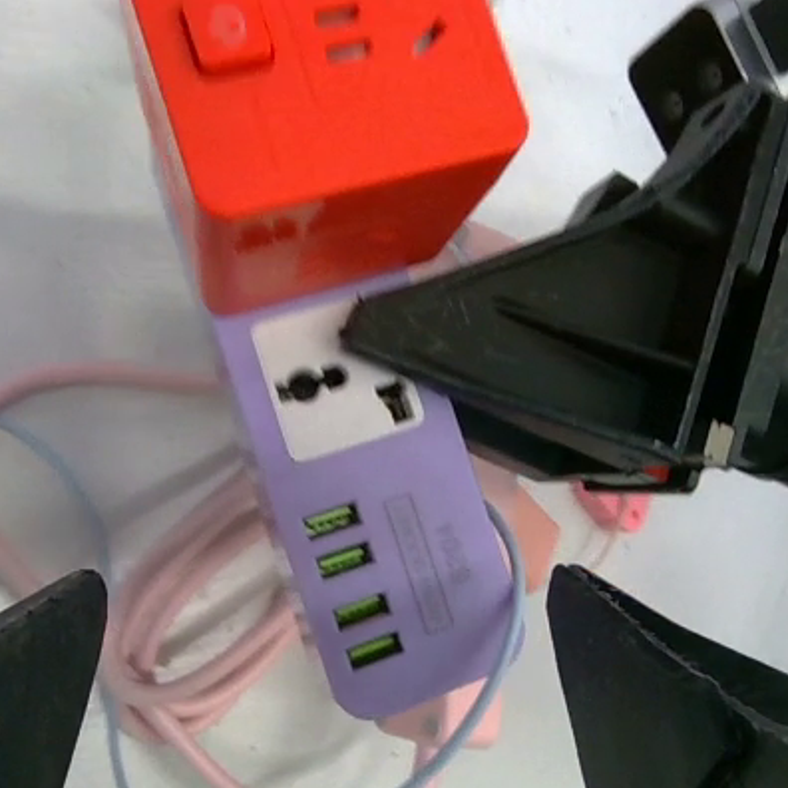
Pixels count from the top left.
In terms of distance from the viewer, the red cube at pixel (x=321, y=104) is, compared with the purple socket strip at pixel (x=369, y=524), closer.
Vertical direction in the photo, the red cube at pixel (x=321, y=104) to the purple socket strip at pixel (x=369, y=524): down.
